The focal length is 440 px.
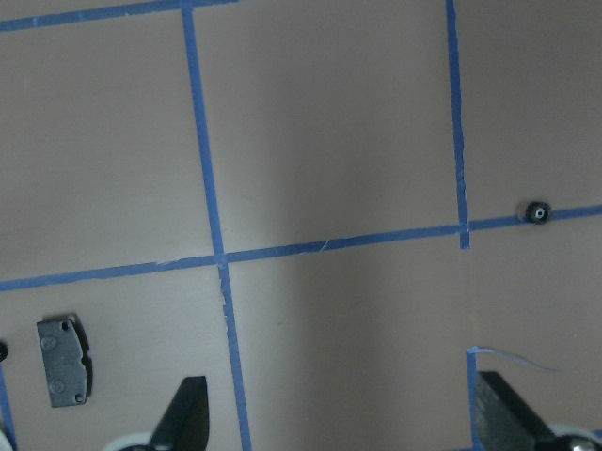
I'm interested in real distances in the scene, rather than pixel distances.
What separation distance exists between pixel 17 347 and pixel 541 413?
1.789 ft

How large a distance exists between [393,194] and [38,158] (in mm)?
343

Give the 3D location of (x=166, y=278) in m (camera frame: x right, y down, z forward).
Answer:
(-0.135, 0.051, 0.432)

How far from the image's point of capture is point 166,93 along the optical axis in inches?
16.15

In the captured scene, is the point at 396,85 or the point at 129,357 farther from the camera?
the point at 129,357

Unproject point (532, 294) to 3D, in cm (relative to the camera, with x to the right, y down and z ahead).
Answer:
(23.3, 6.9, 44.3)

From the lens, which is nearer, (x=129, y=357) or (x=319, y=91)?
(x=319, y=91)

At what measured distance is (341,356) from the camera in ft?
1.466

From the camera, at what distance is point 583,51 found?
1.358ft

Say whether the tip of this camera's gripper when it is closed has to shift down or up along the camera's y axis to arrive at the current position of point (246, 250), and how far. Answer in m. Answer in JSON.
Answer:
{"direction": "up", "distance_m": 0.035}

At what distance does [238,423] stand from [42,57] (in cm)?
40.5

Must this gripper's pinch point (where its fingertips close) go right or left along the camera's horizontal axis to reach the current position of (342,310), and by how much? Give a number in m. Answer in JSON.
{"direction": "right", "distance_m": 0.027}

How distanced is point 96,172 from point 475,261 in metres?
0.381

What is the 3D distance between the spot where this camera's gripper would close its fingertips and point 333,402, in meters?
0.319

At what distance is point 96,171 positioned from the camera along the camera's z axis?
41.8cm

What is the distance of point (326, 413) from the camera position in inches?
17.88

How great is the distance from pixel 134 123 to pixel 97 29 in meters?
0.091

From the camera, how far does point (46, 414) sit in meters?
0.447

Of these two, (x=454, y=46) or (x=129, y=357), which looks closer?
(x=454, y=46)

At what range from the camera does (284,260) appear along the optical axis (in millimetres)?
433

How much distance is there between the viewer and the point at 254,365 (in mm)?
446

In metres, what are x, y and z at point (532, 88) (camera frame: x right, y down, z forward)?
(0.220, -0.133, 0.417)

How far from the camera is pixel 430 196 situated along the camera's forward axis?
428 mm

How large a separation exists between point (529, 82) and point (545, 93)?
0.019 m

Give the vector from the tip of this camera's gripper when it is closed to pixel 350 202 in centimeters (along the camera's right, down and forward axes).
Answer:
(3.3, -8.2, 26.7)
